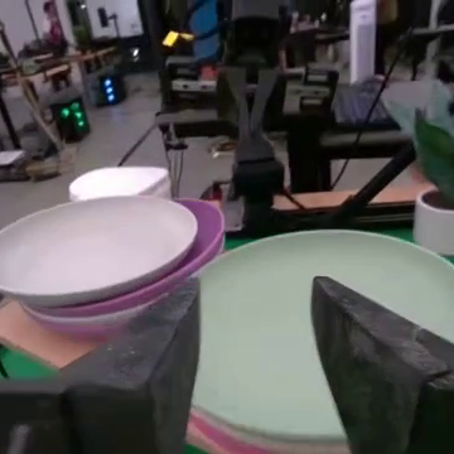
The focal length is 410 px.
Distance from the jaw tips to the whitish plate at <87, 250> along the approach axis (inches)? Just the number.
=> 12.5
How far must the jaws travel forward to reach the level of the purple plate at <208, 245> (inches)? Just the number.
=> 9.4
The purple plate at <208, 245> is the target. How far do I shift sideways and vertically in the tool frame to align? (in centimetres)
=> left 2.3, down 8.0
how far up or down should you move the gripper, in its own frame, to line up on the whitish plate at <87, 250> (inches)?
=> down 4.7
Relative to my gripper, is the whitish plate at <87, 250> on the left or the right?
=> left
